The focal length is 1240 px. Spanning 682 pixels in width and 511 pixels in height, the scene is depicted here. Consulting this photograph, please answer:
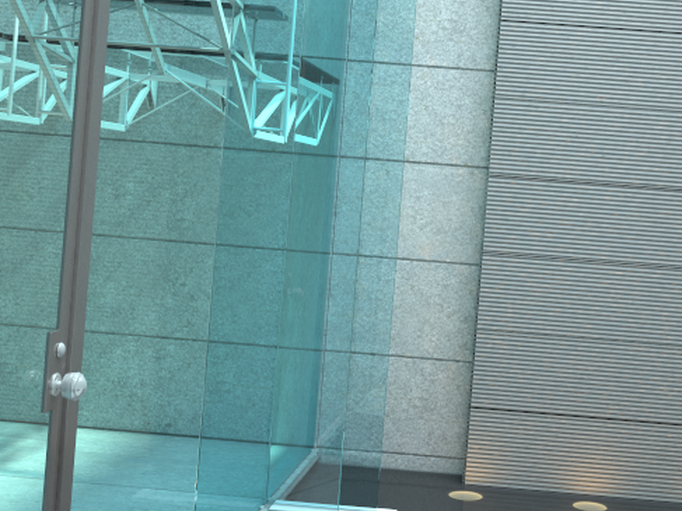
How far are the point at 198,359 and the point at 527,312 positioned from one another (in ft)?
6.47

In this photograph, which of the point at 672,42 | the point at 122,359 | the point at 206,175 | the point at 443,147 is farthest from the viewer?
the point at 443,147

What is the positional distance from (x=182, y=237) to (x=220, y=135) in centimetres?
38

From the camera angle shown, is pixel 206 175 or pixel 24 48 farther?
pixel 206 175

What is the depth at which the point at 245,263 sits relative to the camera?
3.33 meters

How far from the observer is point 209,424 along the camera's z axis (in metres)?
3.36

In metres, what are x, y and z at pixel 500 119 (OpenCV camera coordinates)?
(0.63, -0.54, 4.89)

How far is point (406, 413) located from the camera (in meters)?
5.19

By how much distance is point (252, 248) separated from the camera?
332 centimetres

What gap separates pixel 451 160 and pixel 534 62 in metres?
0.55

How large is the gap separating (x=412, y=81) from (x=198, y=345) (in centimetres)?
219

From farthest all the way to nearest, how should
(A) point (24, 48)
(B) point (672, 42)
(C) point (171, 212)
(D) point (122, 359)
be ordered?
(B) point (672, 42) → (C) point (171, 212) → (D) point (122, 359) → (A) point (24, 48)

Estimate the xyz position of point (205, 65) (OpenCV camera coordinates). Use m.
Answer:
(-0.33, -0.47, 3.08)

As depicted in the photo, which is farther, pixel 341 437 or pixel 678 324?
pixel 678 324

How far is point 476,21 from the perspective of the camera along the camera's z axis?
507 centimetres

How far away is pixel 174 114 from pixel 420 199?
2.38 meters

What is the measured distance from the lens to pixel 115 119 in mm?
2493

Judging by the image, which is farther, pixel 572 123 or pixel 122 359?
pixel 572 123

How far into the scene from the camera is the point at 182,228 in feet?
9.93

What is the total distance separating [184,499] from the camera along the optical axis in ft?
10.7

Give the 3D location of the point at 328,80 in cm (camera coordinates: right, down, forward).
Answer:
(-3, -46, 327)

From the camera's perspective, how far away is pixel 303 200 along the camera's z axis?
330 centimetres

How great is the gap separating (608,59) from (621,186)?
0.51 metres
